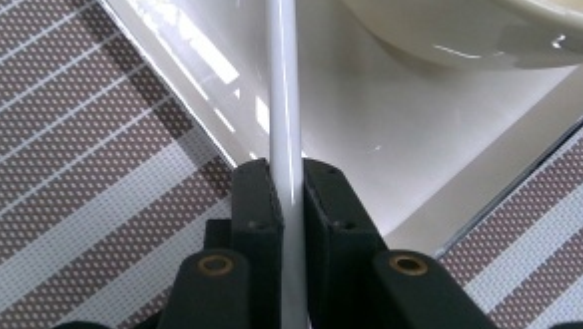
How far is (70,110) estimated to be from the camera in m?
0.122

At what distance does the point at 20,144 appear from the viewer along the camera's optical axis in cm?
11.8

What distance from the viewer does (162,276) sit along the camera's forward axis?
0.121m

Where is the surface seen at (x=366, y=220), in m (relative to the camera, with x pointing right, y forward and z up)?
(0.014, 0.082, -0.010)

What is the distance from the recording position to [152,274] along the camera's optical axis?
0.121 m

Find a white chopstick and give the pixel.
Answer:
(280, 82)

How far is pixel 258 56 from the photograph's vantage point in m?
0.135

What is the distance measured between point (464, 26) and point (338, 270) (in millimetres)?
55

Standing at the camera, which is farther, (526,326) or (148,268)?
(526,326)

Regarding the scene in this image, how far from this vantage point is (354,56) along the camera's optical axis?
142mm

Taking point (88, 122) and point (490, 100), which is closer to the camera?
point (88, 122)

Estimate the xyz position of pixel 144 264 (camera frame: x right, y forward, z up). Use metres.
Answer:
(-0.042, 0.121, -0.029)

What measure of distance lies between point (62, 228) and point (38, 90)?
4.1 centimetres

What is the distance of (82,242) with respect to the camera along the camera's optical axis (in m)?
0.118

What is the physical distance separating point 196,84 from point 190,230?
44 millimetres

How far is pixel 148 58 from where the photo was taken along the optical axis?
0.113m

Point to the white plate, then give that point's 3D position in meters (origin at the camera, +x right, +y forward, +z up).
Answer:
(172, 42), at (-0.036, 0.130, 0.037)

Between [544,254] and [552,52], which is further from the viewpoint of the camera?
[544,254]

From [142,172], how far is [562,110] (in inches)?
5.13
